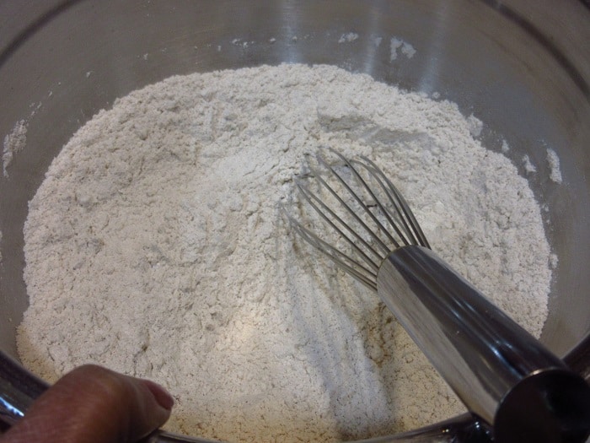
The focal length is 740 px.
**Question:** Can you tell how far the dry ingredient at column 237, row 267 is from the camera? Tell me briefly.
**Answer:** Roughly 34.5 centimetres from the viewpoint.

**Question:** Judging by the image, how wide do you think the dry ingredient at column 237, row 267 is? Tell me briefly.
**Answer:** Roughly 24.0 centimetres.

